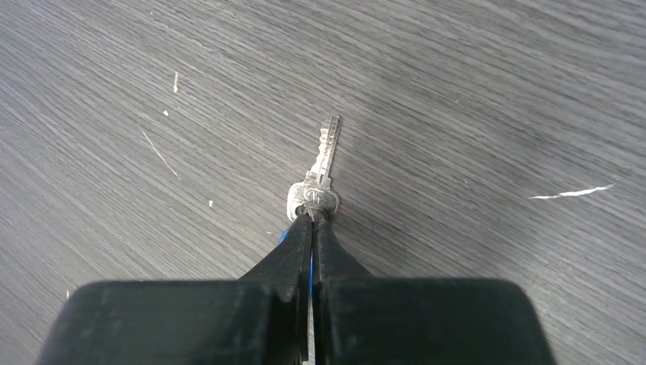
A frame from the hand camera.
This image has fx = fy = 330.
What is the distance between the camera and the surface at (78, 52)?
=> 7.7 in.
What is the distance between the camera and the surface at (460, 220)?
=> 5.3 in.
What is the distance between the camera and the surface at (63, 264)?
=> 8.6 in.
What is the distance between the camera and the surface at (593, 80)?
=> 4.6 in.
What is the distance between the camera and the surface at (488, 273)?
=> 5.2 in.
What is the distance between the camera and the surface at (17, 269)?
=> 9.2 in.
